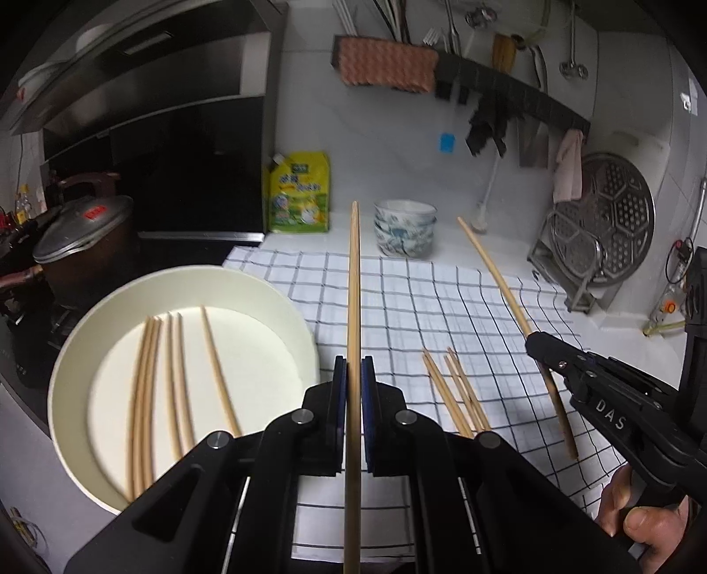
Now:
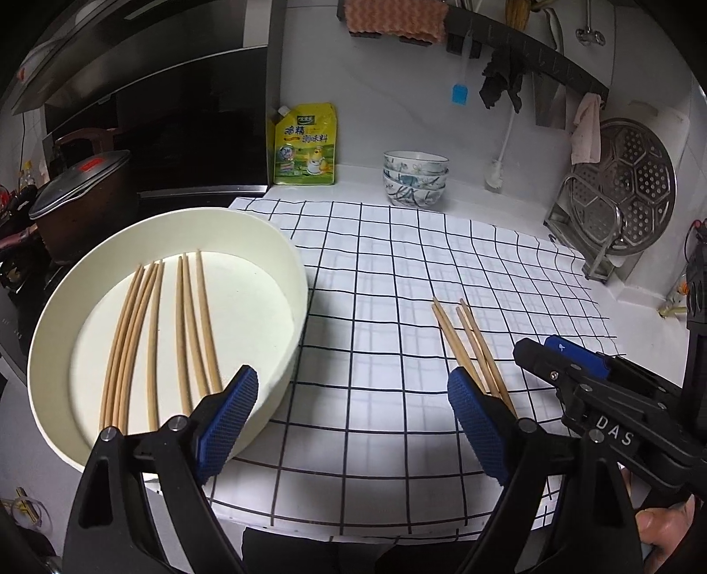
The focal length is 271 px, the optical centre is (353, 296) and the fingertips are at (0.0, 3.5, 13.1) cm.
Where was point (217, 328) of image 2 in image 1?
[230, 384]
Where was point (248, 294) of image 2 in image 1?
[255, 351]
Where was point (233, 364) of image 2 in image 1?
[251, 419]
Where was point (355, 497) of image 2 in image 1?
[363, 525]
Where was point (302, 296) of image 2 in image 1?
[307, 353]
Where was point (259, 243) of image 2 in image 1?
[261, 302]
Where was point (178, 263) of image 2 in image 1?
[185, 317]
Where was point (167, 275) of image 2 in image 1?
[176, 329]
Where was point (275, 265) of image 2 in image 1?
[279, 323]
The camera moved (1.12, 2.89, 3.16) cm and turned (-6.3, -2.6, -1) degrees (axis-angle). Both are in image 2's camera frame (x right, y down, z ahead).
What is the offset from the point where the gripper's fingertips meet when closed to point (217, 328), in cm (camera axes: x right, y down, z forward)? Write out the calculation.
Same point in image 1: (230, 384)
Lens distortion: significant, but it mostly cancels in the depth
With the camera's turn undone = (230, 384) rotated by (6.3, 2.6, 1) degrees = (247, 349)
Shift in x = 247 − 217 = 30 px
Pixels from centre = 247 − 353 = -106 px
Depth = (focal length × move right − pixels from centre × move ahead) / shift = (271 × 1.12 − (-106) × 3.16) / 30 = (303.52 − (-334.96)) / 30 = 638.48 / 30 = 21.3 cm
Right of the camera ≈ -11.8 cm
Down from the camera ≈ 2.8 cm
Offset = (right, down, depth) − fingertips = (-11.8, 2.8, 21.3) − (0.0, 3.5, 13.1) = (-11.8, -0.7, 8.2) cm
Between the fingers? no
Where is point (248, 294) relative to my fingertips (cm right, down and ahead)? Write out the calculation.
Same point in image 1: (255, 351)
Lens distortion: too large to triangulate
Depth by eye ≈ 25.3 cm
Right of the camera ≈ -10.4 cm
Down from the camera ≈ -0.1 cm
Offset = (right, down, depth) − fingertips = (-10.4, -0.1, 25.3) − (0.0, 3.5, 13.1) = (-10.4, -3.6, 12.2) cm
Between the fingers? no
